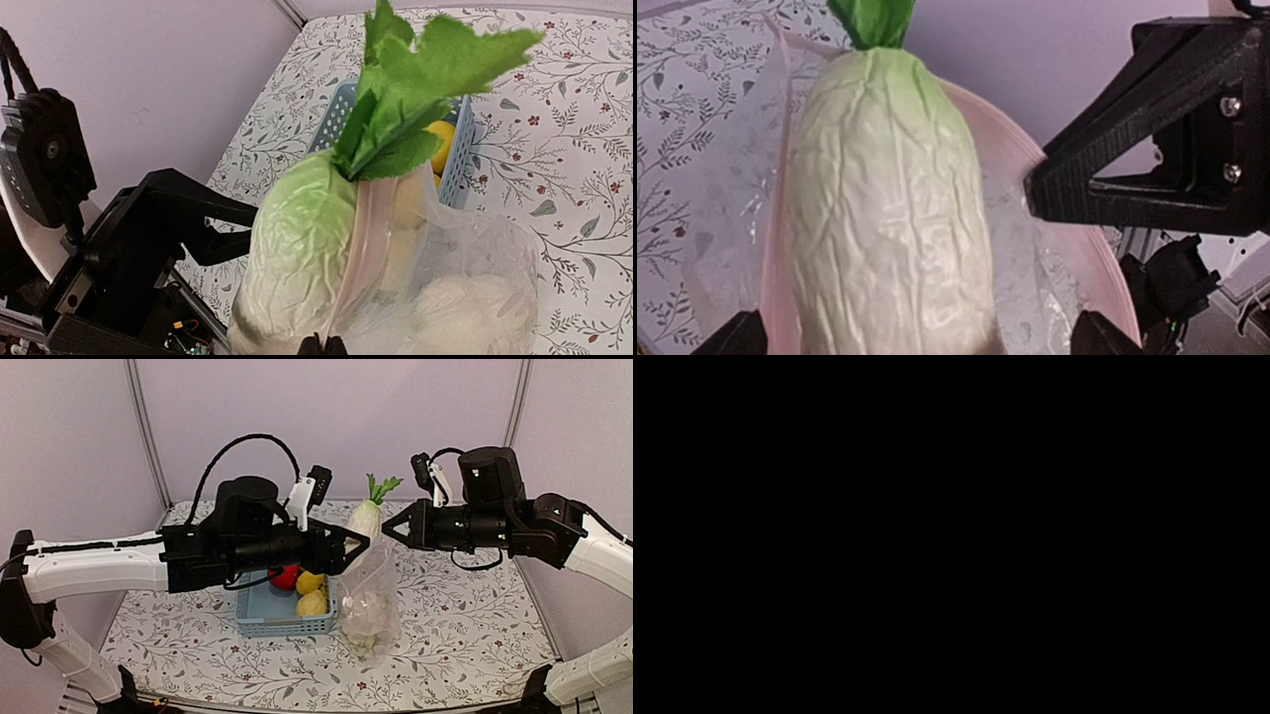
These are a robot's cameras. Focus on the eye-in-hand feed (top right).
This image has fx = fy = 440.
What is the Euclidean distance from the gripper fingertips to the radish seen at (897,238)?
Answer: 27 millimeters
